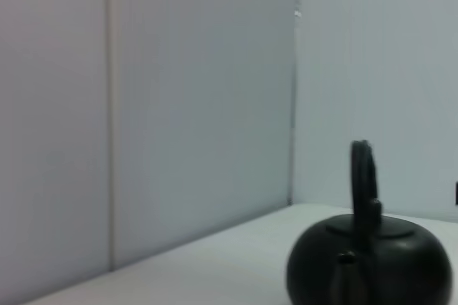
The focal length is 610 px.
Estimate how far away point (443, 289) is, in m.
0.456
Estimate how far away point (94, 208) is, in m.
0.616
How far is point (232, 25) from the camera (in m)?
0.782
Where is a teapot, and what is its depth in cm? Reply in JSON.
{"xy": [368, 281], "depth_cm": 43.2}
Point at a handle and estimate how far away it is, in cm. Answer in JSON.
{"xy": [363, 181], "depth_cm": 44.5}
